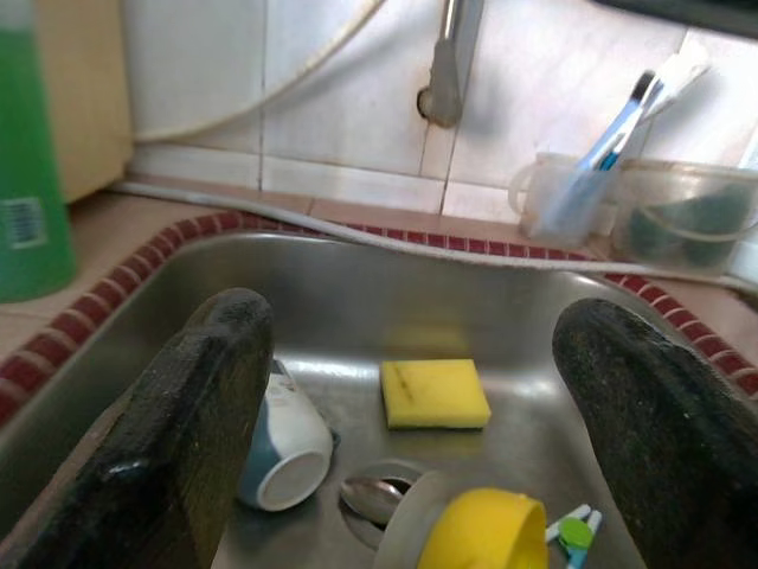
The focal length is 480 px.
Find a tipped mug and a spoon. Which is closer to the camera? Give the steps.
Tipped mug: at (286, 446), depth ≈ 31.7 cm
Spoon: at (376, 498), depth ≈ 36.4 cm
Comparison: 31.7 < 36.4
Answer: tipped mug
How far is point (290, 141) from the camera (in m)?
0.465
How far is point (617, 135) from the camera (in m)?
0.402
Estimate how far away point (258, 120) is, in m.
0.455
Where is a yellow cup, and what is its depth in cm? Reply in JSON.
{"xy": [479, 538], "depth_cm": 23.8}
